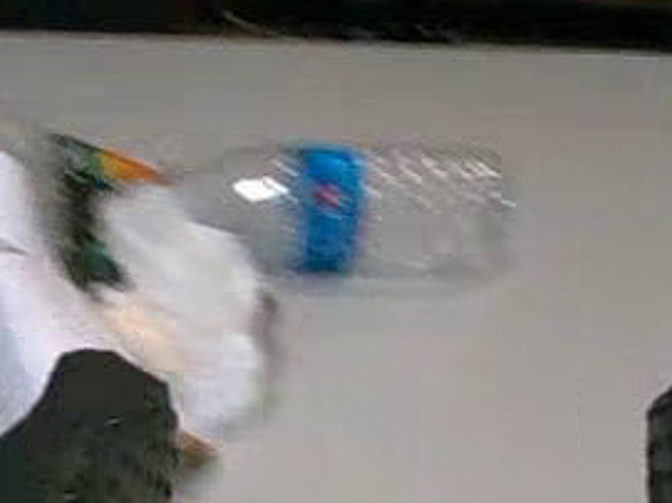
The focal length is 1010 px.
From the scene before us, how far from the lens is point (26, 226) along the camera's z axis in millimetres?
272

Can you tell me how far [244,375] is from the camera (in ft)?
0.946

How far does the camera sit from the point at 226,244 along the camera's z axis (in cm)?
31.2

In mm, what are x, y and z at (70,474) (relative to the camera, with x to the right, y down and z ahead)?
(-20, 17, 74)

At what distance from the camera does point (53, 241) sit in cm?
28.5

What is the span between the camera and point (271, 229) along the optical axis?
1.255 ft

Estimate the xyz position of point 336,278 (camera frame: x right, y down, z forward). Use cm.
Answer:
(0.0, 1.1, 39.6)

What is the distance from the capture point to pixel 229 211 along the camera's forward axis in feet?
1.253

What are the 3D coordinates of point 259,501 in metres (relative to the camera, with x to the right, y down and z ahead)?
(-0.021, 0.066, 0.261)

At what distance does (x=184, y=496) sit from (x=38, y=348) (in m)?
0.054

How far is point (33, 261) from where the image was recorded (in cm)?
26.6

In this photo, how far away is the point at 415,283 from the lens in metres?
0.400

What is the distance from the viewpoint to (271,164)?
0.390 m
